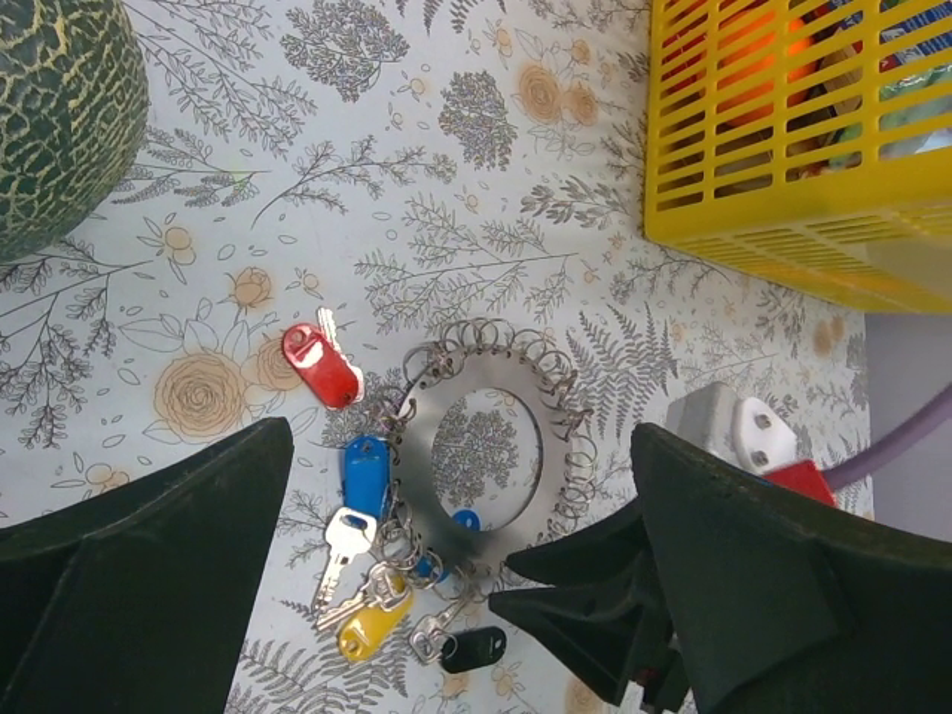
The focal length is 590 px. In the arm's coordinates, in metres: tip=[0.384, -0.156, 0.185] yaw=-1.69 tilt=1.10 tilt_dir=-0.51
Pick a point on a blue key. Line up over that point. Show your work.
Blue key: pixel (365, 454)
Spot straight below the gripper: (259, 423)
Gap right in the picture ≈ 0.052 m
Gap up in the picture ≈ -0.016 m
Picture right, in the arm's axes = (cos(yaw), sin(yaw)) = (cos(-1.69), sin(-1.69)) = (-0.119, -0.993)
Picture up, in the arm's axes = (-sin(yaw), cos(yaw)) = (0.993, -0.119)
Move = gap right × picture right + gap up × picture up = 0.052 × (-0.119, -0.993) + (-0.016) × (0.993, -0.119) = (-0.022, -0.050) m
New position = tip + move = (0.384, -0.156) + (-0.022, -0.050) = (0.362, -0.206) m
Length of the move = √((-0.022)² + (-0.050)²) = 0.055 m
Lined up to begin with (within 0.02 m)? 0.055 ≥ 0.02, so no
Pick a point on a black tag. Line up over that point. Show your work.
Black tag: pixel (467, 650)
Spot straight below the gripper: (259, 423)
Gap right in the picture ≈ 0.126 m
Gap up in the picture ≈ -0.134 m
Picture right, in the arm's axes = (cos(yaw), sin(yaw)) = (cos(-1.69), sin(-1.69)) = (-0.119, -0.993)
Picture up, in the arm's axes = (-sin(yaw), cos(yaw)) = (0.993, -0.119)
Move = gap right × picture right + gap up × picture up = 0.126 × (-0.119, -0.993) + (-0.134) × (0.993, -0.119) = (-0.148, -0.109) m
New position = tip + move = (0.384, -0.156) + (-0.148, -0.109) = (0.236, -0.265) m
Length of the move = √((-0.148)² + (-0.109)²) = 0.184 m
Lined up to begin with (within 0.02 m)? 0.184 ≥ 0.02, so no
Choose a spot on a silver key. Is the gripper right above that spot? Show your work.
Silver key: pixel (351, 531)
Spot straight below the gripper: (259, 423)
Gap right in the picture ≈ 0.050 m
Gap up in the picture ≈ -0.056 m
Picture right, in the arm's axes = (cos(yaw), sin(yaw)) = (cos(-1.69), sin(-1.69)) = (-0.119, -0.993)
Picture up, in the arm's axes = (-sin(yaw), cos(yaw)) = (0.993, -0.119)
Move = gap right × picture right + gap up × picture up = 0.050 × (-0.119, -0.993) + (-0.056) × (0.993, -0.119) = (-0.062, -0.043) m
New position = tip + move = (0.384, -0.156) + (-0.062, -0.043) = (0.322, -0.199) m
Length of the move = √((-0.062)² + (-0.043)²) = 0.075 m
Lined up (within 0.02 m)? 0.075 ≥ 0.02, so no
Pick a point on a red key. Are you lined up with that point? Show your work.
Red key: pixel (313, 350)
Spot straight below the gripper: (259, 423)
Gap right in the picture ≈ 0.024 m
Gap up in the picture ≈ 0.037 m
Picture right, in the arm's axes = (cos(yaw), sin(yaw)) = (cos(-1.69), sin(-1.69)) = (-0.119, -0.993)
Picture up, in the arm's axes = (-sin(yaw), cos(yaw)) = (0.993, -0.119)
Move = gap right × picture right + gap up × picture up = 0.024 × (-0.119, -0.993) + 0.037 × (0.993, -0.119) = (0.034, -0.028) m
New position = tip + move = (0.384, -0.156) + (0.034, -0.028) = (0.418, -0.184) m
Length of the move = √(0.034² + (-0.028)²) = 0.044 m
Lined up (within 0.02 m)? 0.044 ≥ 0.02, so no
